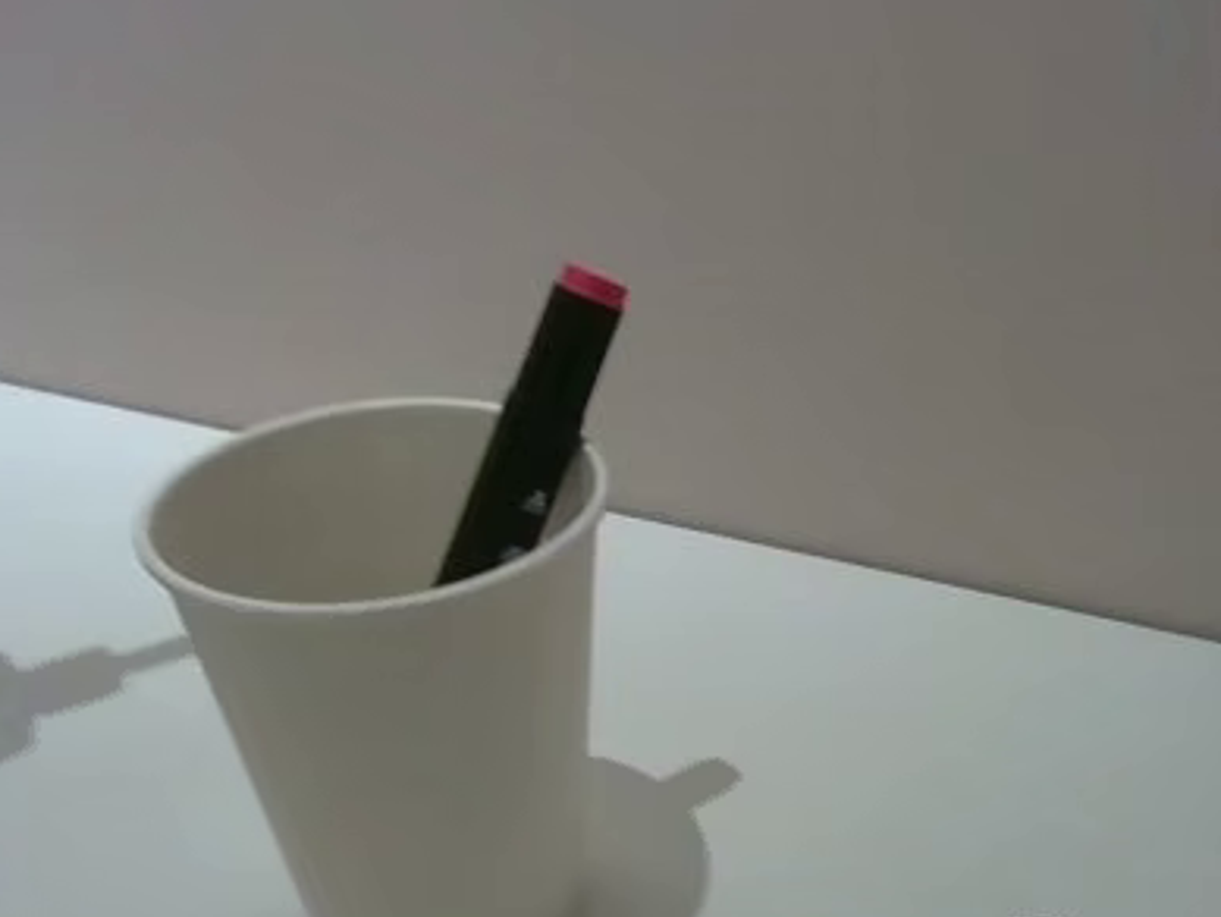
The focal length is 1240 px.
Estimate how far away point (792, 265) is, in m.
0.399
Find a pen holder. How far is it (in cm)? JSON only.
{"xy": [403, 683], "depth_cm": 23.6}
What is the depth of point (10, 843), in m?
0.342
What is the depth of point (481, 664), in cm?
24.2
